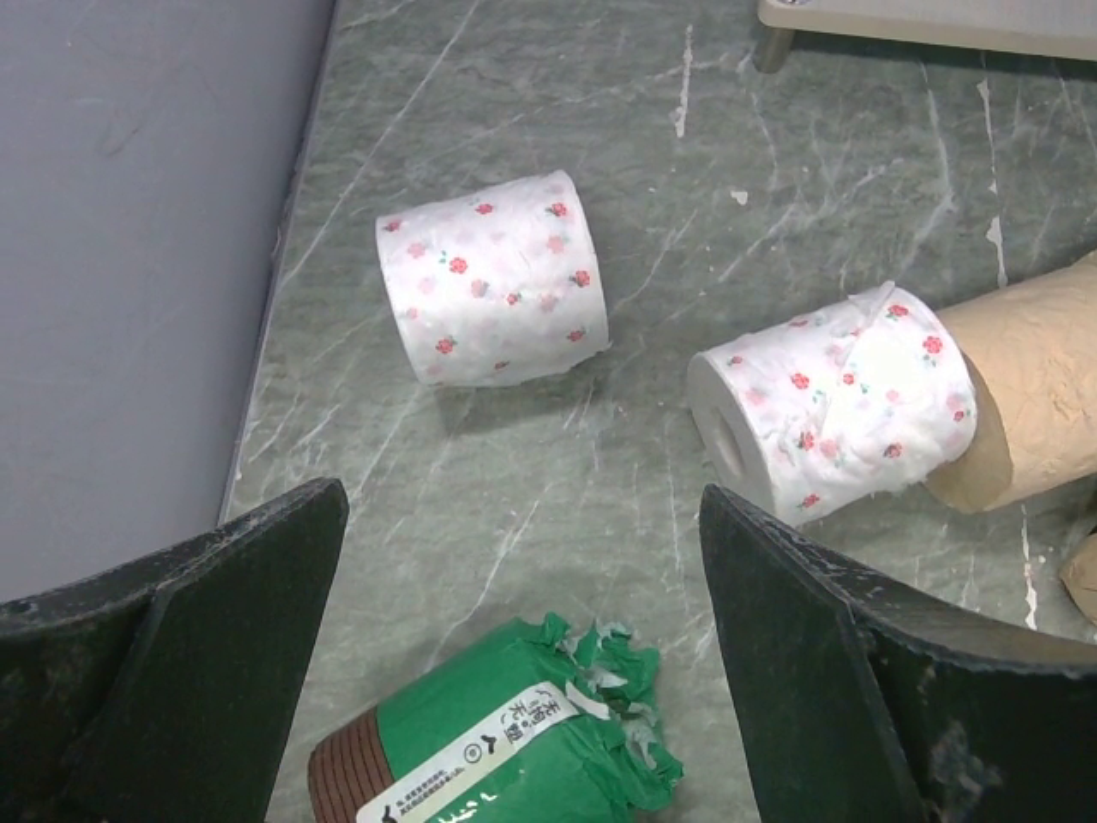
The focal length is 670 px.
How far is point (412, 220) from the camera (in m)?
0.37
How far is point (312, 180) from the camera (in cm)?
49.8
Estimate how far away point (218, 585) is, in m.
0.09
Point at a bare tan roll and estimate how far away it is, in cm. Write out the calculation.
Location: (1025, 335)
Opposite edges: (1011, 287), (1011, 501)
Size in the image = 501 - 287 = 214 px
Real size ≈ 11.9 cm
Depth = focal length · real size / size in the image = 670 · 11.9 / 214 = 37.3 cm
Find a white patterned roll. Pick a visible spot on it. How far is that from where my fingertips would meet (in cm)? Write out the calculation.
Where the fingertips would meet: at (552, 500), depth ≈ 14.9 cm
White patterned roll: at (492, 282), depth ≈ 36.1 cm
Forward = object depth - fingertip depth = 36.1 - 14.9 = 21.2 cm
Right of the fingertips ≈ -3.0 cm
Down from the fingertips ≈ -9.1 cm
Distance = √(forward² + right² + down²) = √(21.2² + (-3.0)² + (-9.1)²) = 23.3 cm
